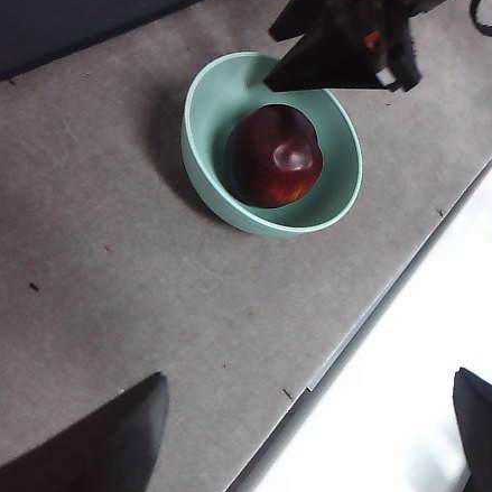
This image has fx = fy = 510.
**Question:** Identify whether the end effector should move up or down in the wrist image to point at the pale green bowl located at (228, 90).
**Answer:** Direction: up.

**Question:** Gripper needs to go left or right to reach the pale green bowl located at (228, 90)?
**Answer:** Left, judging by the image.

**Question:** Would moving the gripper 10 centimetres in its pointing direction leave it still before the pale green bowl located at (228, 90)?
**Answer:** Yep.

